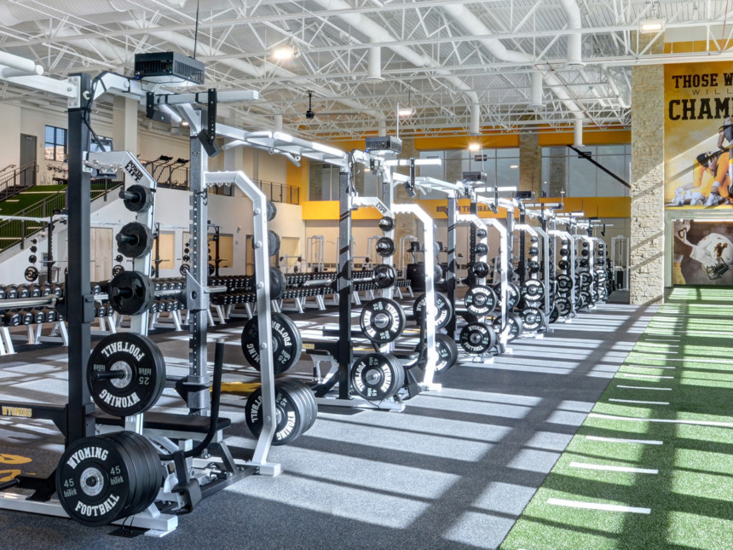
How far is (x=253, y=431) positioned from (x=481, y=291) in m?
5.72

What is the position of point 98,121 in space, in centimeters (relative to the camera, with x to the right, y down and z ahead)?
(-787, -454, 2384)

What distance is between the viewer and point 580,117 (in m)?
22.8

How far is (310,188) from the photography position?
30796 mm

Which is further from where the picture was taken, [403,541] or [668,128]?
[668,128]

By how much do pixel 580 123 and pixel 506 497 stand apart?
20.7m

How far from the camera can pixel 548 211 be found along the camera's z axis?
42.6 feet

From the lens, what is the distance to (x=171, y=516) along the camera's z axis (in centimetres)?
351

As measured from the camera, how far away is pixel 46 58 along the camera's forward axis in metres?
17.0

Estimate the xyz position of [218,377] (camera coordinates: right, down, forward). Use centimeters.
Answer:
(-72, 50, 389)

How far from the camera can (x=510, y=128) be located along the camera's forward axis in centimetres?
2564

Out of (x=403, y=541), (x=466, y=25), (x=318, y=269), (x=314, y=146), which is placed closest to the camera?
(x=403, y=541)

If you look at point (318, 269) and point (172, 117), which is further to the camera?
point (318, 269)

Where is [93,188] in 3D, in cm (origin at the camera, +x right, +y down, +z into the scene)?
(-689, -219, 2049)

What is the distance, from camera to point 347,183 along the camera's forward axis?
5.89 m

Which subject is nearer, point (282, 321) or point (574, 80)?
point (282, 321)

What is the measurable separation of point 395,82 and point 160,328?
11.6 metres

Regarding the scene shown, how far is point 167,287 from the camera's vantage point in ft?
35.0

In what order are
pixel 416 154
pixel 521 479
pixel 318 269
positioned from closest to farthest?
pixel 521 479 → pixel 318 269 → pixel 416 154

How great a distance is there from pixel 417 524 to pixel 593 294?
46.4ft

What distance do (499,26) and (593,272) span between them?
5.80 m

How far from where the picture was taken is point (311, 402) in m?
4.71

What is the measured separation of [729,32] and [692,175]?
315cm
